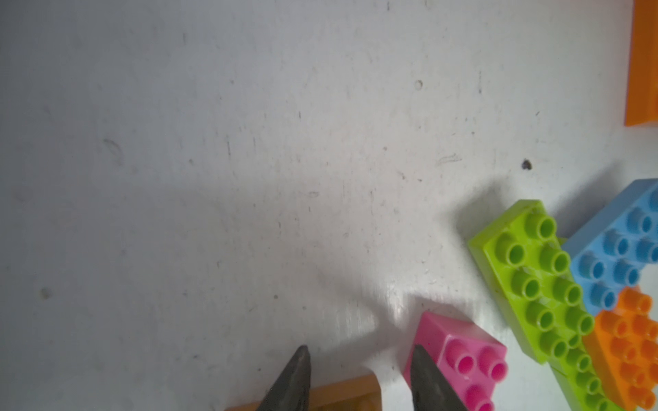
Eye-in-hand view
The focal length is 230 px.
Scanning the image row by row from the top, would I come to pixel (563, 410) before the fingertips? No.
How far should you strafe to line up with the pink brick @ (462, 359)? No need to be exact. About 5 cm right.
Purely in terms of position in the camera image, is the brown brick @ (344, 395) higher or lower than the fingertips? The brown brick @ (344, 395) is lower in the camera image.
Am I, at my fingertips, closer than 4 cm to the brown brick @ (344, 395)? Yes.
